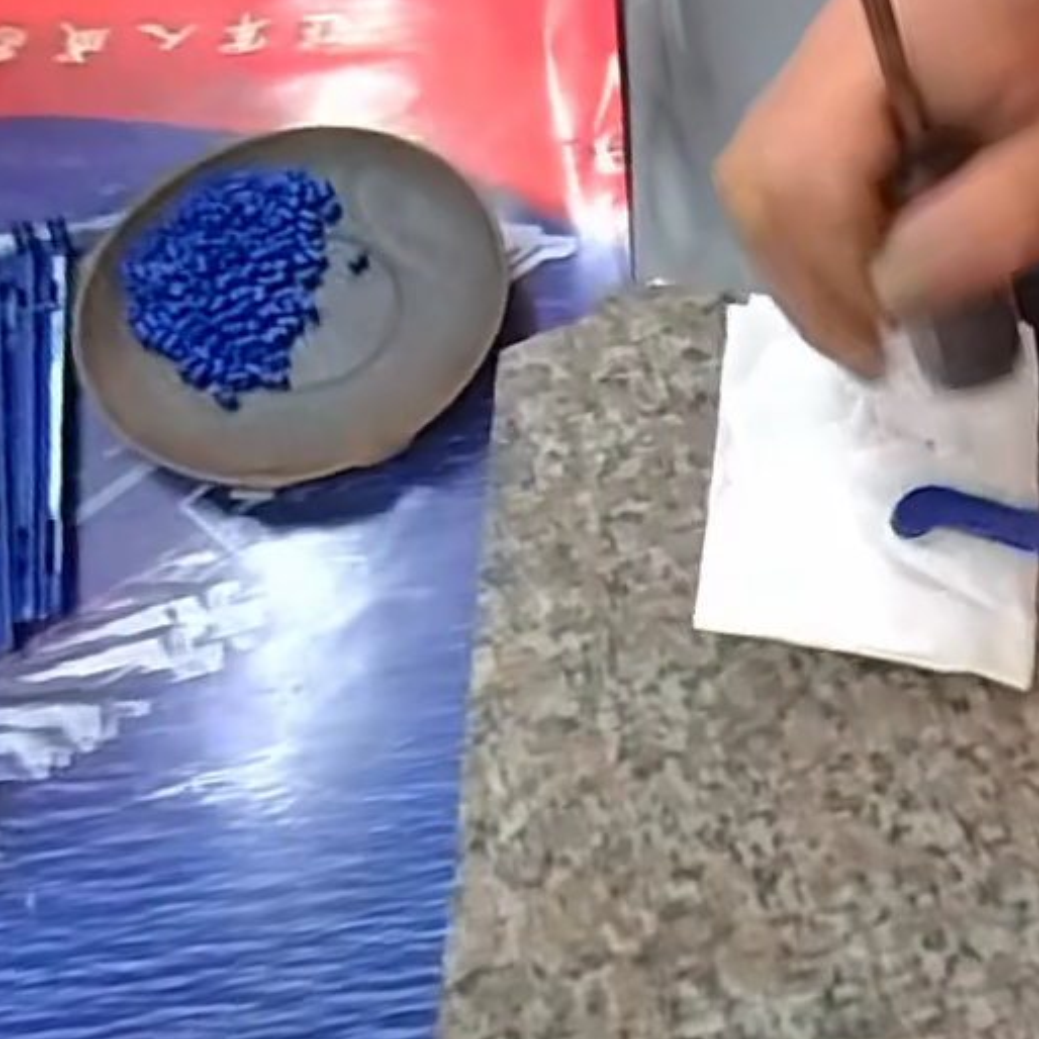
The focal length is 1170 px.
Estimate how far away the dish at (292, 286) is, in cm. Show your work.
Endpoints: (73, 307), (508, 307)
Actual size ≈ 12.3 cm
Size in the image = 508 − 73 = 435 px
Depth = focal length × actual size ÷ size in the image = 1170 × 12.3 ÷ 435 = 33.1 cm
